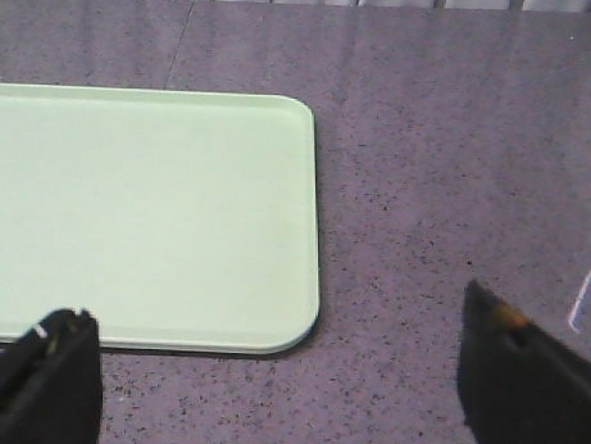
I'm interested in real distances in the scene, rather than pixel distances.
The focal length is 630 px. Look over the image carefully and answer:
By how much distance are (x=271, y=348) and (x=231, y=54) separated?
359mm

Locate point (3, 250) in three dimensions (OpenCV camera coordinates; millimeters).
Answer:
(-188, 19, 402)

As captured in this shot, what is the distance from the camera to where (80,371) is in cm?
10.6

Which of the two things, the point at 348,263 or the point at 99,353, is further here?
the point at 348,263

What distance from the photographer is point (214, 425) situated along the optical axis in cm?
32.6

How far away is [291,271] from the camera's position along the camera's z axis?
403 millimetres

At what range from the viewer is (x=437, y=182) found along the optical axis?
48.1cm

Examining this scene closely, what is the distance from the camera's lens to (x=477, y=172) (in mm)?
493

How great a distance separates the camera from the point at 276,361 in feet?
1.169

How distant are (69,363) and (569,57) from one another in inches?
25.59

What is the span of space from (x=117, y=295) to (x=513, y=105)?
15.08 inches

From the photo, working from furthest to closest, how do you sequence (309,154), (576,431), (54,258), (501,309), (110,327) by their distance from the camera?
(309,154), (54,258), (110,327), (501,309), (576,431)

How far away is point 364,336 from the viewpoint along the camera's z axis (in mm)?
372

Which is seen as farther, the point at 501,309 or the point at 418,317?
the point at 418,317

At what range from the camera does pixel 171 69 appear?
0.589m

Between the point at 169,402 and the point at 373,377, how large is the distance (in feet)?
0.359

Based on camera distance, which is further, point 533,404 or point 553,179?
point 553,179

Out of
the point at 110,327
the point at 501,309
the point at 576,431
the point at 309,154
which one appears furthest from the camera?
the point at 309,154

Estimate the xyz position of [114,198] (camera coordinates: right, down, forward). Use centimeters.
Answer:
(-12.9, -1.7, 44.6)

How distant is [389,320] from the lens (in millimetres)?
382

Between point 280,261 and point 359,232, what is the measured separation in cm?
6.3

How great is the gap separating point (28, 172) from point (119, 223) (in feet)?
0.308

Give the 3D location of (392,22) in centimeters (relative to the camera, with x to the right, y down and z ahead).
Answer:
(10.7, -21.8, 68.6)
